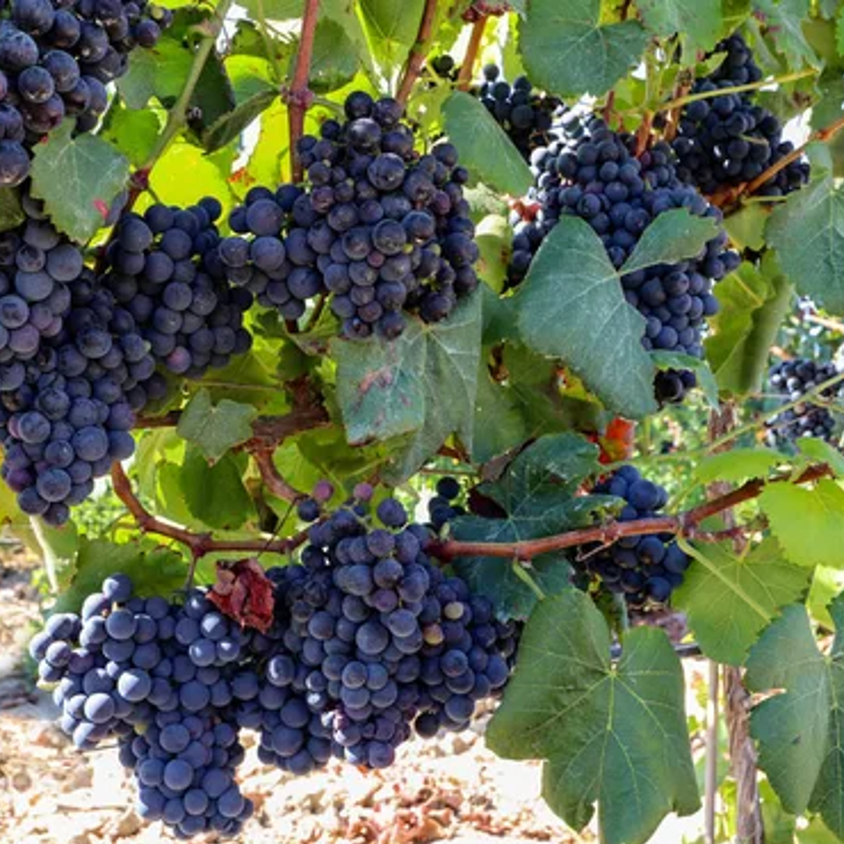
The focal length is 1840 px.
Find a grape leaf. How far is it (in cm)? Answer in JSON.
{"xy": [598, 721], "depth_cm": 88.4}
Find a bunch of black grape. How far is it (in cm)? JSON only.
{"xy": [621, 224], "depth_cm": 95.5}
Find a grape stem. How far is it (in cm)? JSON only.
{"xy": [619, 528], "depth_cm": 86.8}
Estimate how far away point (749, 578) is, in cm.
94.3
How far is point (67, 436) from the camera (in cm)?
78.3
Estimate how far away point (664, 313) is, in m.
0.945
